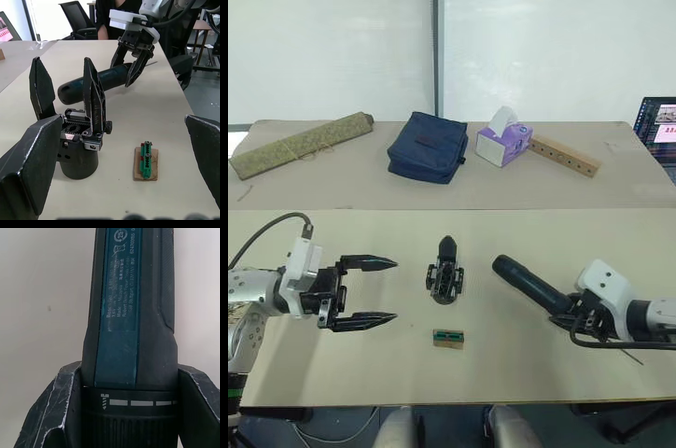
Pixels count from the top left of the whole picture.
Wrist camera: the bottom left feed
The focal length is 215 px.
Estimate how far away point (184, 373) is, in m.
0.078
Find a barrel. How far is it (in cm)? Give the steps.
Position in the image: (133, 324)
Edge pixels: (83, 345), (176, 343)
Span in pixels = sqrt((176 - 83)**2 + (345 - 343)**2) = 93 px
Physical span ~ 3.3 cm
Distance = focal length * physical span / span in pixels = 215 * 3.3 / 93 = 7.6 cm
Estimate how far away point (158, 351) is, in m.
0.074
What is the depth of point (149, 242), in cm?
7.9
